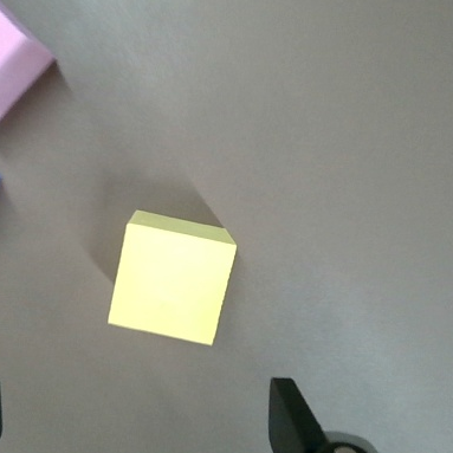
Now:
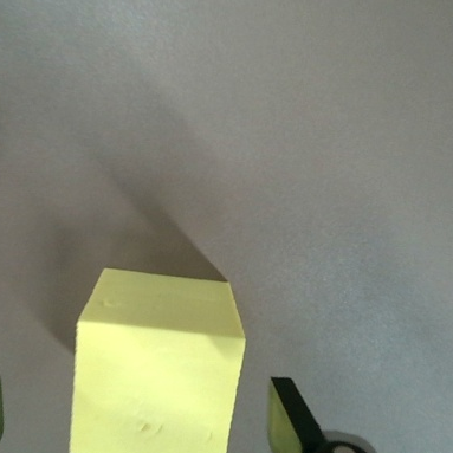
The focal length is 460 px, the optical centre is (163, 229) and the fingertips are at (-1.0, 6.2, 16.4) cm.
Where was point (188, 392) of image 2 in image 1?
[194, 281]
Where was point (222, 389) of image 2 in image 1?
[218, 281]
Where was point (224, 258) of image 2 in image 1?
[222, 210]
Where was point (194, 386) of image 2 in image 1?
[199, 277]
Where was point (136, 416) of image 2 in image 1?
[157, 296]
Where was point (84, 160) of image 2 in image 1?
[132, 130]
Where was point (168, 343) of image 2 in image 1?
[184, 244]
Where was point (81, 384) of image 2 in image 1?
[123, 269]
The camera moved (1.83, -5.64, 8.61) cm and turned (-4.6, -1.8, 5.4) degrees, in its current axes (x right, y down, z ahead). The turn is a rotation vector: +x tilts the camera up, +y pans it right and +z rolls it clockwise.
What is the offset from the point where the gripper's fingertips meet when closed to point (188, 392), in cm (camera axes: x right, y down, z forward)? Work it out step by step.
Same point in image 1: (194, 281)
Lens distortion: small
Corrected for the turn = (194, 281) rotated by (4.6, 1.8, -5.4) degrees = (211, 240)
Shift in y = 240 - 392 = -152 px
Pixels from centre = 240 - 229 = 11 px
Depth = (focal length · move down - pixels from centre · move ahead) / shift = (460 · (-5.64) - 11 · 8.61) / (-152) = (-2594.4 - 94.71) / (-152) = -2689.11 / (-152) = 17.7 cm
Right of the camera = (x - centre x) · depth / focal length = (188 - 163) · 17.7 / 460 = 1.0 cm
Down from the camera = (y - centre y) · depth / focal length = (392 - 229) · 17.7 / 460 = 6.3 cm
Offset = (right, down, depth) - fingertips = (1.0, 6.3, 17.7) - (-1.0, 6.2, 16.4) = (2.0, 0.1, 1.3) cm
Would the fingertips close on that exact spot? maybe
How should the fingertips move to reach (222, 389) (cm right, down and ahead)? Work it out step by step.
Same point in image 1: (218, 281)
Lens distortion: small
Corrected for the turn = (218, 281) rotated by (4.6, 1.8, -5.4) degrees = (235, 238)
Shift in y = 238 - 389 = -151 px
Pixels from centre = 238 - 229 = 9 px
Depth = (focal length · move down - pixels from centre · move ahead) / shift = (460 · (-5.64) - 9 · 8.61) / (-151) = (-2594.4 - 77.49) / (-151) = -2671.89 / (-151) = 17.7 cm
Right of the camera = (x - centre x) · depth / focal length = (222 - 163) · 17.7 / 460 = 2.3 cm
Down from the camera = (y - centre y) · depth / focal length = (389 - 229) · 17.7 / 460 = 6.2 cm
Offset = (right, down, depth) - fingertips = (2.3, 6.2, 17.7) - (-1.0, 6.2, 16.4) = (3.3, 0.0, 1.3) cm
Would the fingertips close on that exact spot? maybe
